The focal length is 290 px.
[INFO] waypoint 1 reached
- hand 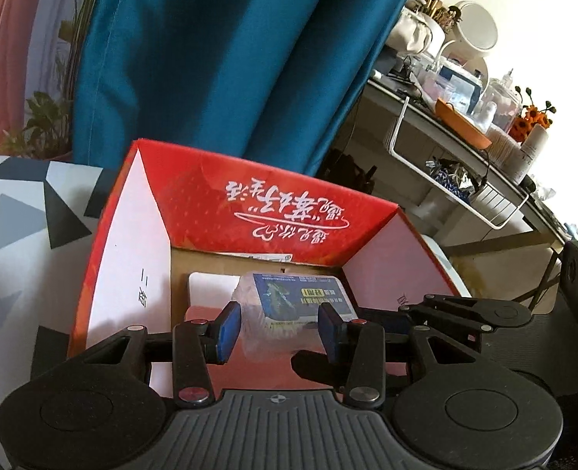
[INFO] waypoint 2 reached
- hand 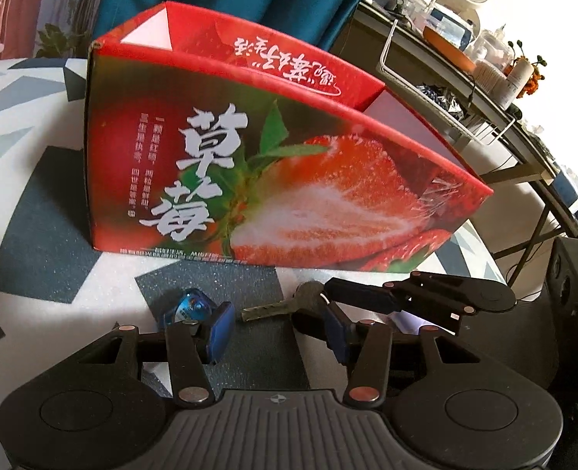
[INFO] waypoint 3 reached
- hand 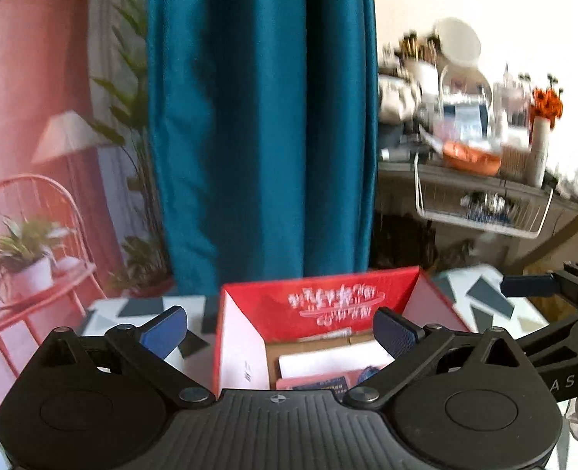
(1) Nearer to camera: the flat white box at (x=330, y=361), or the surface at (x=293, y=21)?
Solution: surface at (x=293, y=21)
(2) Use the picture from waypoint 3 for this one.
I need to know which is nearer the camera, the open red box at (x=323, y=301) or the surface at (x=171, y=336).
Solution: surface at (x=171, y=336)
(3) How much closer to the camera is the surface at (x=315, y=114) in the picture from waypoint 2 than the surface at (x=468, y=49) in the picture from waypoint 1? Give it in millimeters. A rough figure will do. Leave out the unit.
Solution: 547
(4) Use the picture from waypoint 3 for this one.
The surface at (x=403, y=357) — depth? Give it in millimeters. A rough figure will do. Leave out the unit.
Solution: 75
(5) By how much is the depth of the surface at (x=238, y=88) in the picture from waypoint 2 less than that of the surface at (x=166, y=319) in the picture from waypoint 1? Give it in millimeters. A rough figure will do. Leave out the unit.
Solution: 105
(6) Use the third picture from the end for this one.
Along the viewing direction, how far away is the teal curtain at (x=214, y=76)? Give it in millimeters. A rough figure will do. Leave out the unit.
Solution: 290
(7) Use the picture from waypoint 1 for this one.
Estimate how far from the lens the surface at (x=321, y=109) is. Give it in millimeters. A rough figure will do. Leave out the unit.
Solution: 394
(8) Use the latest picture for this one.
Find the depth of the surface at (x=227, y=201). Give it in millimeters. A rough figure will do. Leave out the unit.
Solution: 467
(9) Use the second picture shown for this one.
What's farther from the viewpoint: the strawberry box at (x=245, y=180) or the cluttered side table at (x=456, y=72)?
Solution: cluttered side table
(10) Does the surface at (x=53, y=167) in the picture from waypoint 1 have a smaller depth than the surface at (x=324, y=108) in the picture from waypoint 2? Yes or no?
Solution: no
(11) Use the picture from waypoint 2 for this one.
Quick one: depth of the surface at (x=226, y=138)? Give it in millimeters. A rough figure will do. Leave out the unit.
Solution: 124
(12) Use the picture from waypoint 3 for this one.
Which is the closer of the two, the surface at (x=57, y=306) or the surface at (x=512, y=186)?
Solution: surface at (x=512, y=186)
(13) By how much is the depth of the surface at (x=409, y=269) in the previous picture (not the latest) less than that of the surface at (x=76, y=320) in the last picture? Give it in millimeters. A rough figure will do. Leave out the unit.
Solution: 419
